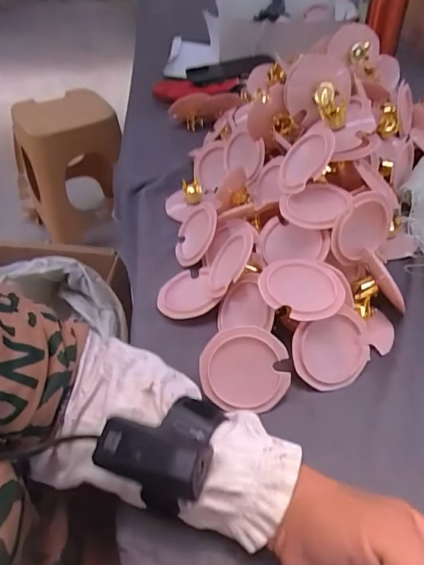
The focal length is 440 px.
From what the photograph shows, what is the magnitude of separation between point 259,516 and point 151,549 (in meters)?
0.094

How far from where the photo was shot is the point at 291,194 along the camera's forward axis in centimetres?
46.4

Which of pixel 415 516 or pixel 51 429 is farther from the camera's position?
pixel 51 429

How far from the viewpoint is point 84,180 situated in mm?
1474

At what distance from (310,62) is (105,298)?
47.8 cm

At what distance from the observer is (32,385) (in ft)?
0.893

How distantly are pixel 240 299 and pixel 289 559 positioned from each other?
232mm

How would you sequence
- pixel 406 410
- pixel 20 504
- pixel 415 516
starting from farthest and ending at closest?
pixel 406 410 → pixel 20 504 → pixel 415 516

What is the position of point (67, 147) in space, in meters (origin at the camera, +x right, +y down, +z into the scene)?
(-0.478, -0.447, 1.441)

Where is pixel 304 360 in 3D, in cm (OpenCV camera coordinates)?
(7.9, 6.7, 37.3)

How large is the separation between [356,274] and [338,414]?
15.5cm

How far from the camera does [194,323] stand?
44.7 cm

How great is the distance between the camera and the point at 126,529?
1.026 ft

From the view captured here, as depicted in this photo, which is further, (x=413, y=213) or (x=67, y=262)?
(x=67, y=262)

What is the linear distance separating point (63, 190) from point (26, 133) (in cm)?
21.3

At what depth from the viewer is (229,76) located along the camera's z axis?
0.827m

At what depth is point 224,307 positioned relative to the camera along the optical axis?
0.440 metres

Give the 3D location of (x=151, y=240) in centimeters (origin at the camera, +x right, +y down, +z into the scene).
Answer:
(-8.3, -5.8, 60.0)

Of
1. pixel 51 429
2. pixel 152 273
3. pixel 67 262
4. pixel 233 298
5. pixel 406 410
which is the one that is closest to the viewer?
pixel 51 429

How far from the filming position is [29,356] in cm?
27.6

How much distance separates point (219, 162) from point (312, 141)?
0.638 feet

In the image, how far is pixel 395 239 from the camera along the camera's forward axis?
1.693 ft

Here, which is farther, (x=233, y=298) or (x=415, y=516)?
(x=233, y=298)
